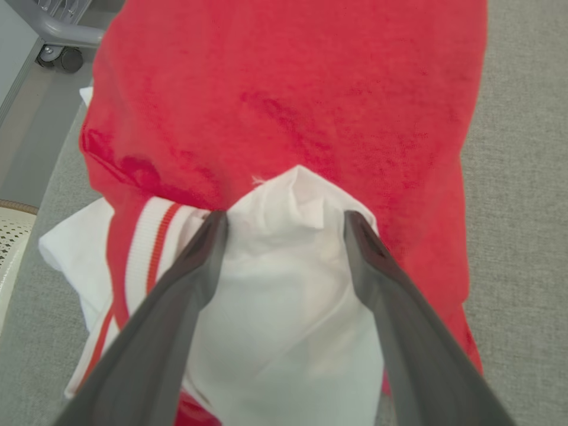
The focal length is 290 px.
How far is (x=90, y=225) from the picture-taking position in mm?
133

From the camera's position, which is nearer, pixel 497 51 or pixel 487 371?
pixel 487 371

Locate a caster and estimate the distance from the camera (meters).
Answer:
(70, 60), 0.639 meters

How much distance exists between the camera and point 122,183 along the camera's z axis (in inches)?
4.69

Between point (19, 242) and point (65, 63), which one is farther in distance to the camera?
point (65, 63)

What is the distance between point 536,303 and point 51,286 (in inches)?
10.46

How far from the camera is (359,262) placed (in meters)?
0.086

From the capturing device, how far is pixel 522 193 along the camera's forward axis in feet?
0.515

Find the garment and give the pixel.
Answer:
(289, 100)

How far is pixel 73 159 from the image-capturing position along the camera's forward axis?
0.194 metres

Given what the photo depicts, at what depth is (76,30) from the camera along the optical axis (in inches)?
23.37

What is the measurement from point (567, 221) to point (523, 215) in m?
0.024

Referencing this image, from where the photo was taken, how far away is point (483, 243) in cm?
15.1

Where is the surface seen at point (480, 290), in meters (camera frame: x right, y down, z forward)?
(0.098, 0.039, 0.146)

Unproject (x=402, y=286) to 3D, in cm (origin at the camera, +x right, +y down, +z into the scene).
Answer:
(3.0, 1.9, 7.5)

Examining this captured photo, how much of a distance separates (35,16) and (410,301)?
816 millimetres

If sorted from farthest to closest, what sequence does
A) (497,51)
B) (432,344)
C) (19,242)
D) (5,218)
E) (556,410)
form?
(19,242) → (5,218) → (497,51) → (556,410) → (432,344)

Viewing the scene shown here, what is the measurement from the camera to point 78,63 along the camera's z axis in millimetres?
656

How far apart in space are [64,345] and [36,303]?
3.5 cm
